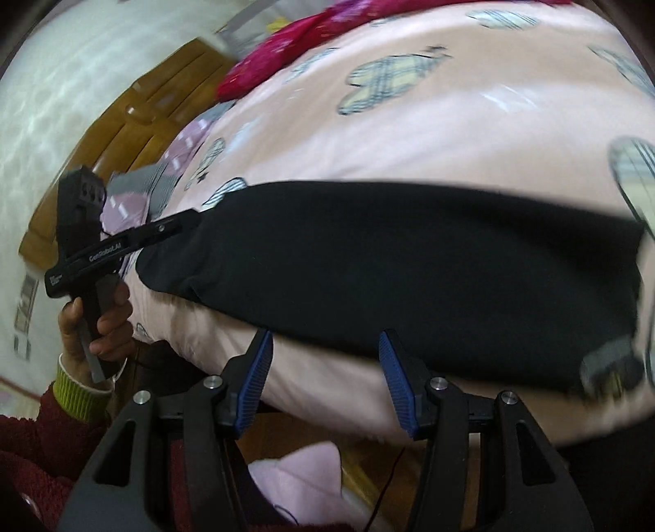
Find which of the spot at pixel [446, 393] and the wooden headboard @ [135, 123] lies farther from the camera. Answer in a sentence.

That would be the wooden headboard @ [135, 123].

Do you think the spot at pixel [489, 248] or the spot at pixel [388, 353] is closer to the camera? Answer in a sentence.

The spot at pixel [388, 353] is the nearer one.

How far apart, point to point, are the wooden headboard @ [135, 123] and the spot at pixel [290, 118] in cm? Tell me briefly.

Straight line: 112.0 cm.

How much is the distance from the spot at pixel [331, 392] to the spot at pixel [470, 210] in cm? Answer in a sentence.

They're about 15.3 cm apart.

distance from the spot at pixel [489, 248] to the spot at pixel [388, 353] in cm? Tell me briefly.

roughly 8.6 cm

What distance is the spot at pixel [331, 392] from the camera at in cm? Tell me briefly.

Close to 16.3 cm.

Less than 20 cm between the lens and the spot at pixel [470, 210]?

Yes

